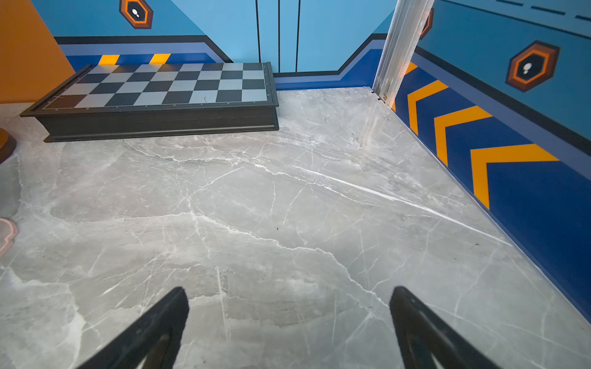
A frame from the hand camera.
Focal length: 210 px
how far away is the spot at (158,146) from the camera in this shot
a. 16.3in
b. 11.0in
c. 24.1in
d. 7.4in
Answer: b.
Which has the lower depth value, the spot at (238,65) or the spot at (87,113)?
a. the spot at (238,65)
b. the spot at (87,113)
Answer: b.
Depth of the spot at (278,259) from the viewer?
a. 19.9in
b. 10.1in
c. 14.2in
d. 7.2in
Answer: d.
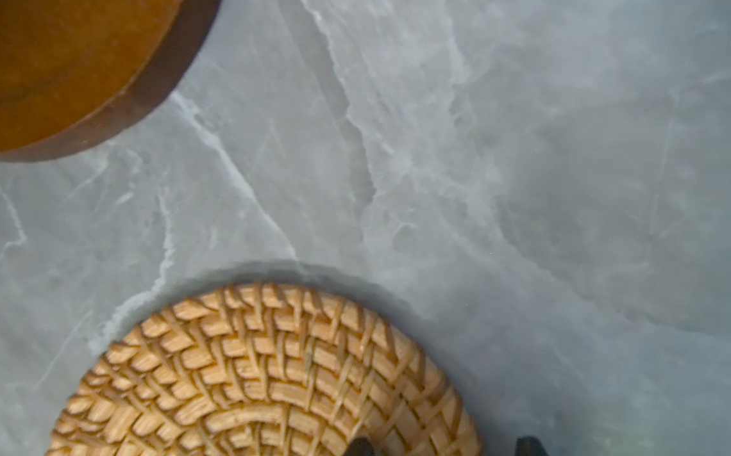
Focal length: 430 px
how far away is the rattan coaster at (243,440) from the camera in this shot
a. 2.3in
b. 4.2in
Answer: b.
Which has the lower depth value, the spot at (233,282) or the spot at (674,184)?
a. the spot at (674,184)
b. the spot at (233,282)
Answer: a.
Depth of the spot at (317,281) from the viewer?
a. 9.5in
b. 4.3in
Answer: b.
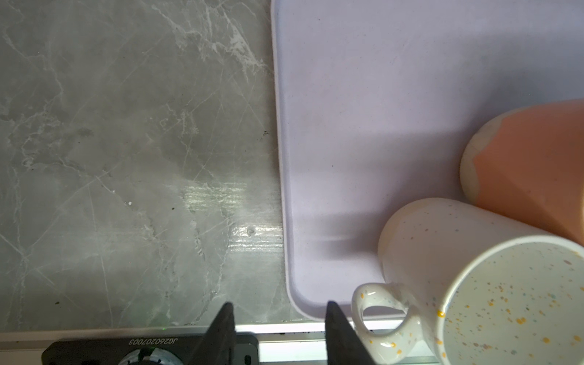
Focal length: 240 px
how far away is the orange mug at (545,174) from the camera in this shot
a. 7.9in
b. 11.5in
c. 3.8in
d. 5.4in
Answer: d.
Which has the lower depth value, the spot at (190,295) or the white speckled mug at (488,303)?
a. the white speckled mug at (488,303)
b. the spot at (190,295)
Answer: a.
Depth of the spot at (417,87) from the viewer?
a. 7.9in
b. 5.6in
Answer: a.
